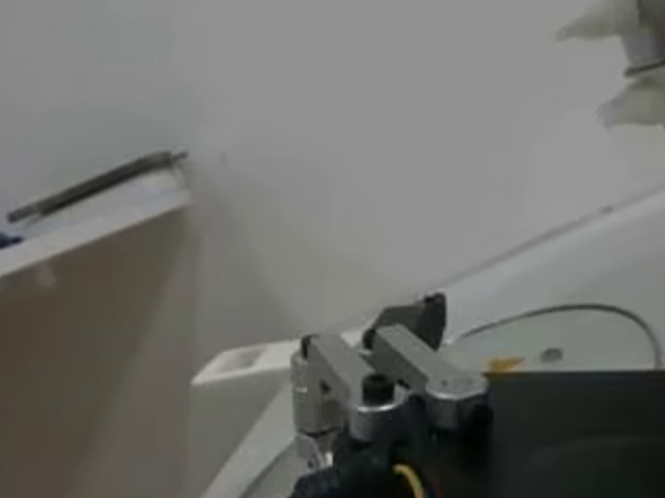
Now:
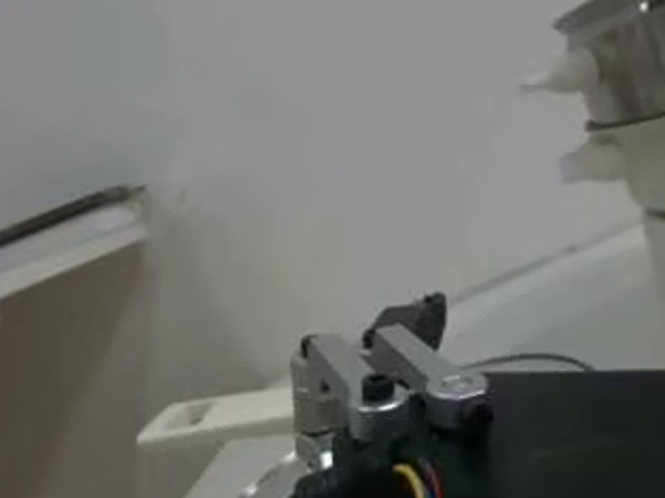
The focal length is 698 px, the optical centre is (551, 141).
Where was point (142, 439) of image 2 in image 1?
[197, 382]
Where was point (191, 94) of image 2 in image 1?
[229, 60]
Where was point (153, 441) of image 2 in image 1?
[208, 383]
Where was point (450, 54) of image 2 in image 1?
[482, 14]
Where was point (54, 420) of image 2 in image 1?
[110, 380]
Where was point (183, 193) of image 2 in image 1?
[224, 159]
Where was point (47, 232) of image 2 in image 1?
[96, 197]
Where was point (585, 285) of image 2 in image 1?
[623, 240]
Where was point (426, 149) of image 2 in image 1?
[461, 110]
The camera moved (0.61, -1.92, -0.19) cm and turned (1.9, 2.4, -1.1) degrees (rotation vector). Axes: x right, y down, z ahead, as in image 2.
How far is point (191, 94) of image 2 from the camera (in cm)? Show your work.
Same point in image 1: (229, 60)
Lens distortion: small
With the camera's turn undone = (229, 60) rotated by (-1.9, -2.4, 1.1) degrees = (195, 75)
Shift in y = 75 − 94 = -19 px
Pixels from centre = 75 − 141 = -66 px
Depth = (focal length × move down − pixels from centre × move ahead) ÷ shift = (698 × (-1.92) − (-66) × (-0.19)) ÷ (-19) = (-1340.16 − 12.54) ÷ (-19) = -1352.7 ÷ (-19) = 71.2 cm
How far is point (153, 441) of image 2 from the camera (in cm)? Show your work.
Same point in image 1: (208, 383)
Lens distortion: small
With the camera's turn undone = (208, 383) rotated by (-1.9, -2.4, 1.1) degrees = (161, 408)
Shift in y = 408 − 441 = -33 px
Pixels from centre = 408 − 141 = 267 px
Depth = (focal length × move down − pixels from centre × move ahead) ÷ shift = (698 × (-1.92) − 267 × (-0.19)) ÷ (-33) = (-1340.16 − (-50.73)) ÷ (-33) = -1289.43 ÷ (-33) = 39.1 cm
